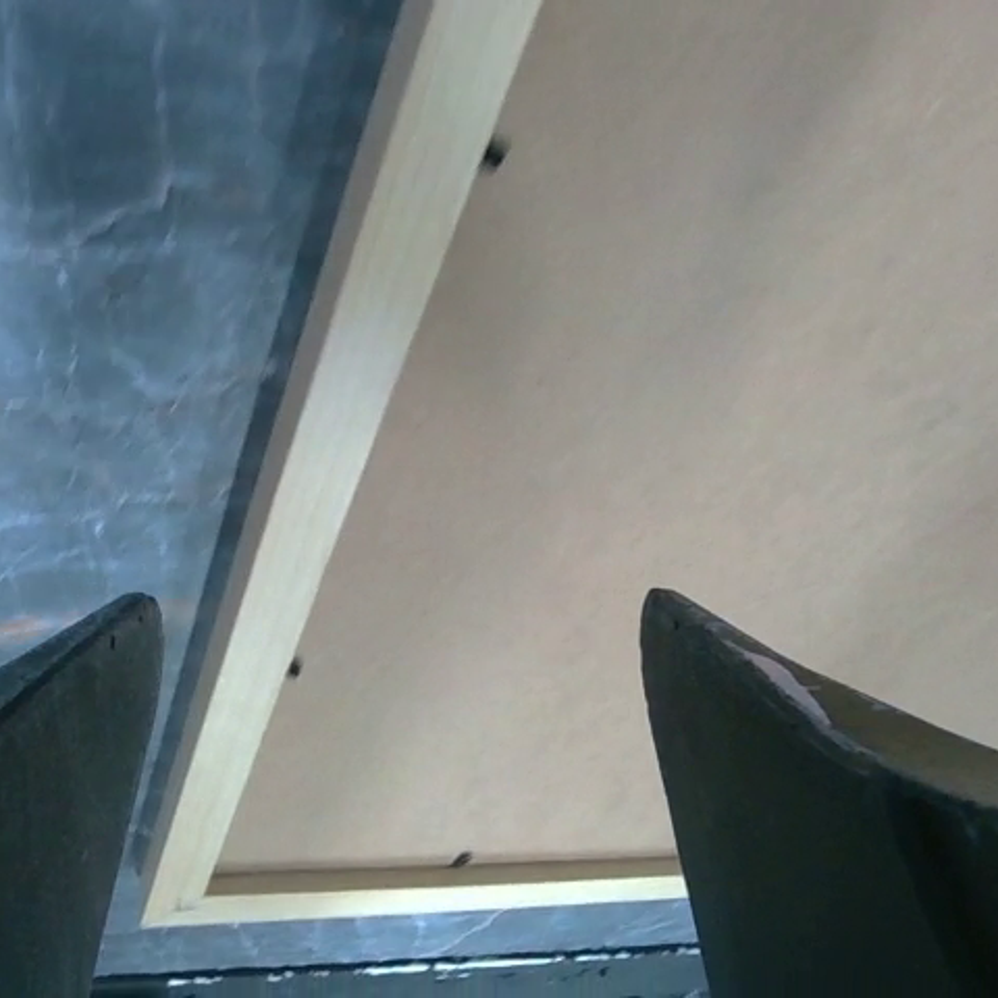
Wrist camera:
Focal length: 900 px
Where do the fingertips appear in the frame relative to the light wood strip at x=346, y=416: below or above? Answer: Below.
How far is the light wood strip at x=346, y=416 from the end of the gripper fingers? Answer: 0.042 m.
